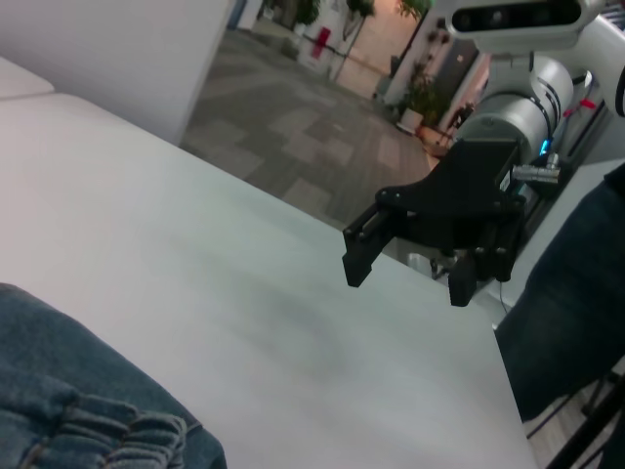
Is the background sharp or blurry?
Somewhat blurry
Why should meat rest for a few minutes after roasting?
So it keeps more of its juices
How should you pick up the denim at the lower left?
Pinch a raised fold and lift gently
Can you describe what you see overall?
A white tabletop fills much of the tilted view, with folded blue denim at the lower left and a white robot arm with a black gripper reaching over the table. More dark blue fabric is at the right edge. Behind the table is a grey tiled floor, with plants further back.
distance from the point at x=293, y=122 to the point seen at x=78, y=401? In centimetres, please.
373.4
